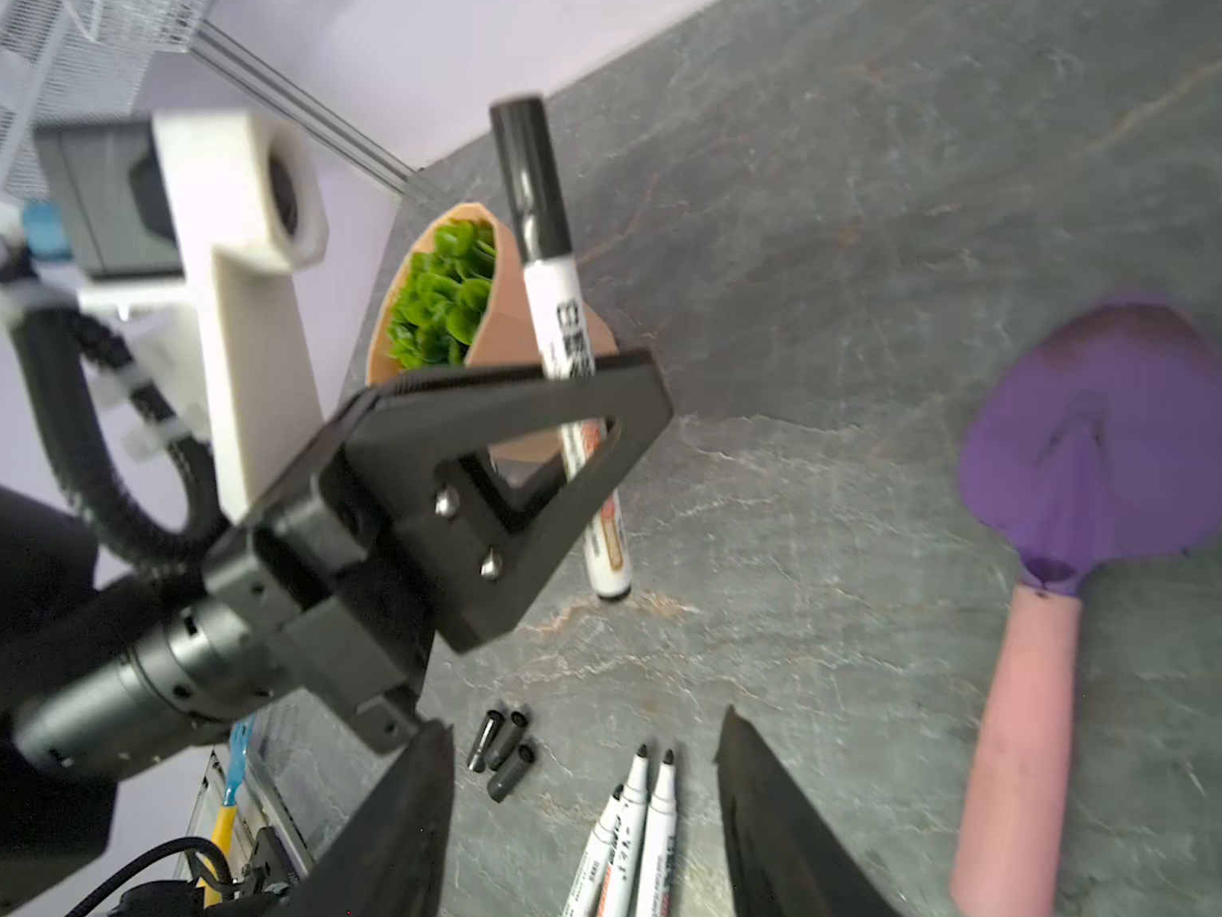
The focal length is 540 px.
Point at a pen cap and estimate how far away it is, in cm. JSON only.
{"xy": [519, 762], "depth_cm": 32.8}
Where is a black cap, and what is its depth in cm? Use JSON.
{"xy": [519, 123], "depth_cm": 12.4}
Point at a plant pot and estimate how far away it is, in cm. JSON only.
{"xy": [503, 344], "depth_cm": 28.2}
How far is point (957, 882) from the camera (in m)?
0.176
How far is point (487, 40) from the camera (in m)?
0.537
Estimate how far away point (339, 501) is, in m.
0.119
